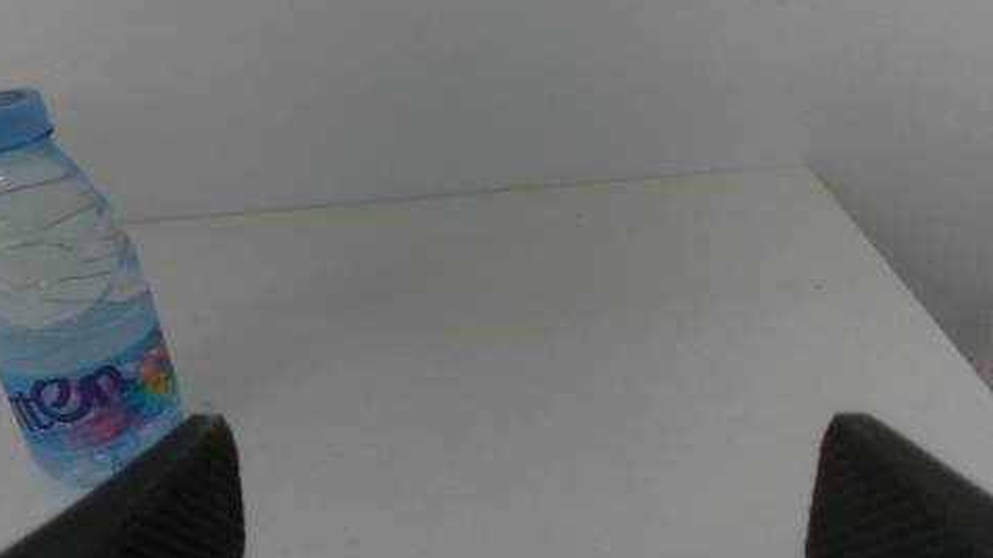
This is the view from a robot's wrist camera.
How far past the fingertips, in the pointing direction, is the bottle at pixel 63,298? 232 millimetres.
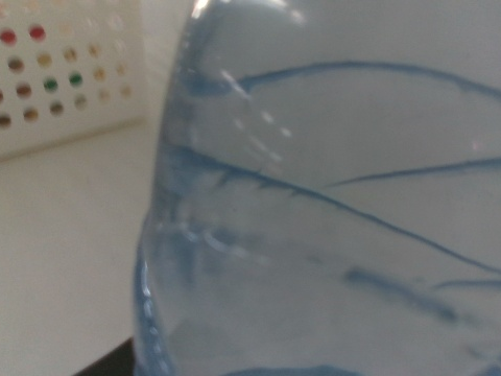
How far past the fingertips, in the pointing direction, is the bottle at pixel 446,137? 209 millimetres.
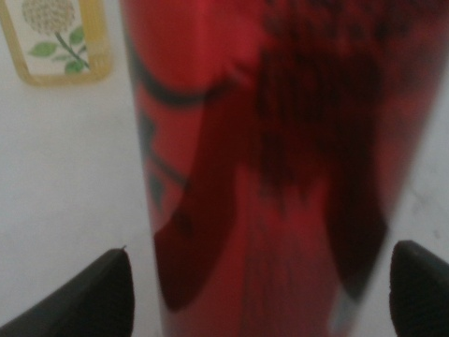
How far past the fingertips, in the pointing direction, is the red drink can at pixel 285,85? 107 millimetres.
